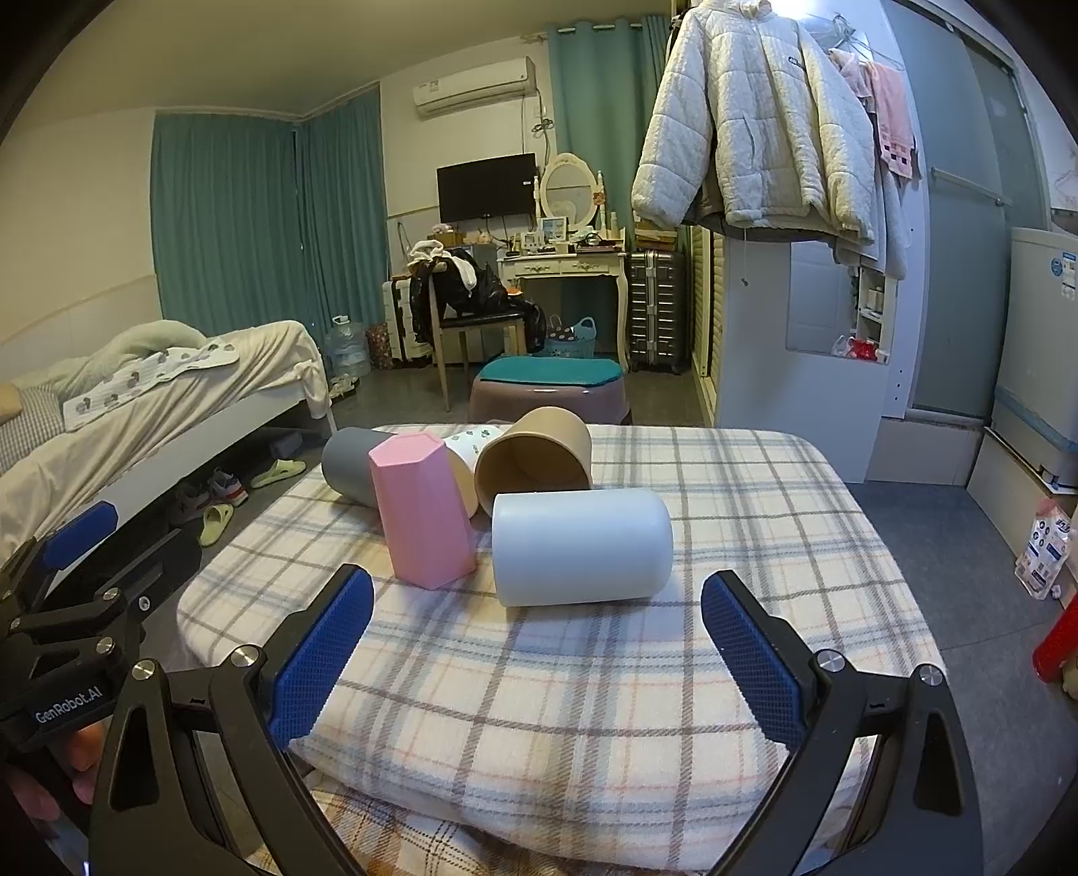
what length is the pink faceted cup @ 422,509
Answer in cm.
I'd guess 10.8 cm.

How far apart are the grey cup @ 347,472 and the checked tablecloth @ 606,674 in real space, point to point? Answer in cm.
I get 27.2 cm.

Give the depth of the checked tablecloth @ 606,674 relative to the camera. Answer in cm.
Depth: 20.3 cm.

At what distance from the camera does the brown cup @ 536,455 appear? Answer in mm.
That's 360 mm.

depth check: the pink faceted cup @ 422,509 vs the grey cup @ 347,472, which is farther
The farther one is the grey cup.

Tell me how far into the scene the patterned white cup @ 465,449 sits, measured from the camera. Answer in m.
0.328 m.

